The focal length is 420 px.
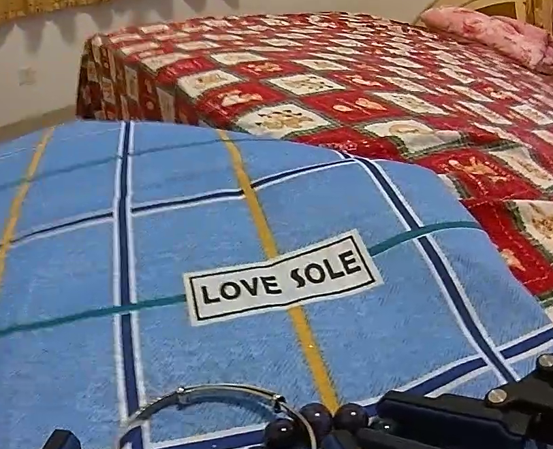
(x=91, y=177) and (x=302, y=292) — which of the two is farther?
(x=91, y=177)

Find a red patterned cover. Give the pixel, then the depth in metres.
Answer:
[433, 90], 0.641 metres

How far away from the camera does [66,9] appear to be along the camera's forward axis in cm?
174.1

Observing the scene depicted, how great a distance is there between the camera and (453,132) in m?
0.401

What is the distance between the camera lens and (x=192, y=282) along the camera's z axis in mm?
208

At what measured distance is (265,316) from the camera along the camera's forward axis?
0.191 metres

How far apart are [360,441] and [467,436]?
0.039 meters

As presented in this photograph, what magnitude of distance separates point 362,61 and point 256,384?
749 millimetres

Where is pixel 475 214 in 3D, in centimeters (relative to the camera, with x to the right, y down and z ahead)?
(14.9, -1.5, 29.0)

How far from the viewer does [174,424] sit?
5.63 inches

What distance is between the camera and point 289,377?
16.5cm

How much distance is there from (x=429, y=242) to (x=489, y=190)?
0.154 m

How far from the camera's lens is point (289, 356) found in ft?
0.570

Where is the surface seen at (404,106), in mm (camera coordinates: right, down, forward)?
(162, -152, 495)

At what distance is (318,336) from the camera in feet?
0.599

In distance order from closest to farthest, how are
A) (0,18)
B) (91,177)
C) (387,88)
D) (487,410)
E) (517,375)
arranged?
(487,410) → (517,375) → (91,177) → (387,88) → (0,18)

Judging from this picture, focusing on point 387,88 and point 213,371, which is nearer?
point 213,371

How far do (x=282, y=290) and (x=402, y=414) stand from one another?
0.087 m
